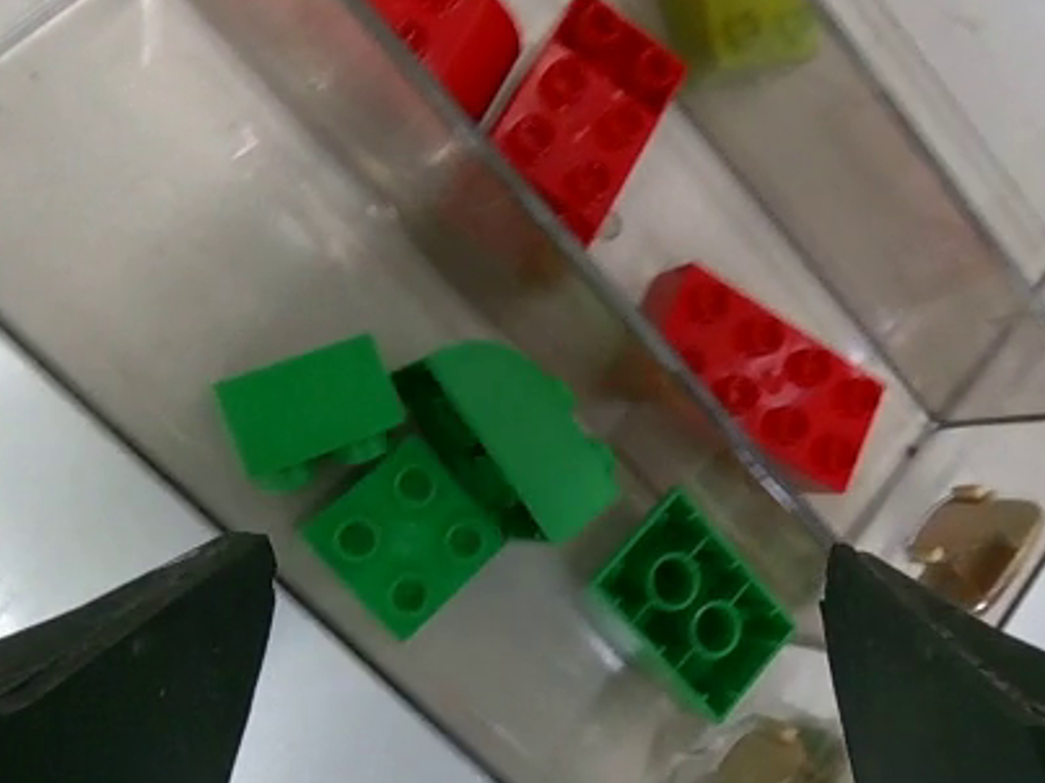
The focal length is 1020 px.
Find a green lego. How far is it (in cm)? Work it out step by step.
Pixel: (696, 618)
Opposite edges: (626, 544), (758, 676)
Span in the image = √((758 − 626)² + (676 − 544)²) = 187 px
Real span ≈ 4.5 cm
Distance = focal length × real span / span in the image = 1020 × 4.5 / 187 = 24.5 cm
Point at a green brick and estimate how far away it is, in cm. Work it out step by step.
Pixel: (304, 410)
Opposite edges: (234, 442), (393, 385)
Span in the image = √((393 − 234)² + (442 − 385)²) = 169 px
Real span ≈ 3.1 cm
Distance = focal length × real span / span in the image = 1020 × 3.1 / 169 = 18.7 cm
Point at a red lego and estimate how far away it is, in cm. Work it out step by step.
Pixel: (786, 390)
Opposite edges: (643, 302), (861, 443)
Span in the image = √((861 − 643)² + (443 − 302)²) = 260 px
Real span ≈ 6.6 cm
Distance = focal length × real span / span in the image = 1020 × 6.6 / 260 = 25.9 cm
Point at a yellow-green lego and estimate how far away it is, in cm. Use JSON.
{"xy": [735, 14], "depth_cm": 23.0}
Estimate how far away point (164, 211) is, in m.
0.213
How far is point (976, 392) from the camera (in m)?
0.274
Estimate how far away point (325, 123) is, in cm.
21.9
